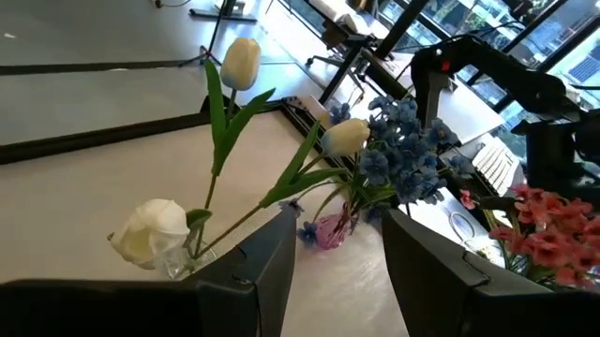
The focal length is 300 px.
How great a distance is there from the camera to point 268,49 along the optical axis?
109.40 inches

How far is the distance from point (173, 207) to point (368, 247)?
538mm

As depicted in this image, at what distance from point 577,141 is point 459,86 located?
949 mm

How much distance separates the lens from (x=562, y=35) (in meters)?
2.23

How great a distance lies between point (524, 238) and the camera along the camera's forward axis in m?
0.41

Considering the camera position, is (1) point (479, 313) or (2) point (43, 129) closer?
(1) point (479, 313)

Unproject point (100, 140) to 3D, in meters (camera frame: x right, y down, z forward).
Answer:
(-0.328, -0.050, 0.489)

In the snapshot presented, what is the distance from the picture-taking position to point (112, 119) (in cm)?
156.7

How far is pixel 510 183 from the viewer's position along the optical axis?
97.4 cm

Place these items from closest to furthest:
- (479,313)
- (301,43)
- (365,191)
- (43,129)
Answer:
(479,313) < (365,191) < (43,129) < (301,43)

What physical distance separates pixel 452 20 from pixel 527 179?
2.80m

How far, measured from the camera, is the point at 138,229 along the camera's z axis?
137 mm

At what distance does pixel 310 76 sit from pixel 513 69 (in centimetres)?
245.3

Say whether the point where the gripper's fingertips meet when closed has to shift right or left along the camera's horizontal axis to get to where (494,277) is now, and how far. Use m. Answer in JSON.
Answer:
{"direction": "right", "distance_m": 0.029}

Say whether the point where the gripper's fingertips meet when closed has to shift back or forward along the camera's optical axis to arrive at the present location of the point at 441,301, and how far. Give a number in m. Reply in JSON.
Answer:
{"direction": "back", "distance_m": 0.042}

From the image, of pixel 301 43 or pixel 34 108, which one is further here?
pixel 301 43

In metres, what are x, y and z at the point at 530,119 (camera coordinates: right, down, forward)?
(0.349, -0.080, 0.461)

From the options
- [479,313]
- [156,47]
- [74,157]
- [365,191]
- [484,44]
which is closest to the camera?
[479,313]

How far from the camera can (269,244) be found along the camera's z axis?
0.268 feet

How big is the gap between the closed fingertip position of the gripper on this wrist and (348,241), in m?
0.53

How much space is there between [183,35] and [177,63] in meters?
0.38

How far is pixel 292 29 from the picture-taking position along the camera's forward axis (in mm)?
3208

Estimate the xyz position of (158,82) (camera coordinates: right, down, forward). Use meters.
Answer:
(-0.900, -0.555, 1.887)

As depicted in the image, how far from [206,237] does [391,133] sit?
0.32m

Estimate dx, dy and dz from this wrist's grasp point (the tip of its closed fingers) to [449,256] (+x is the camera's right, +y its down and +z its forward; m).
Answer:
(0.024, 0.001, -0.040)

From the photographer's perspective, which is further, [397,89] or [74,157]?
[397,89]

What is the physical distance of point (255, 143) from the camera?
674 mm
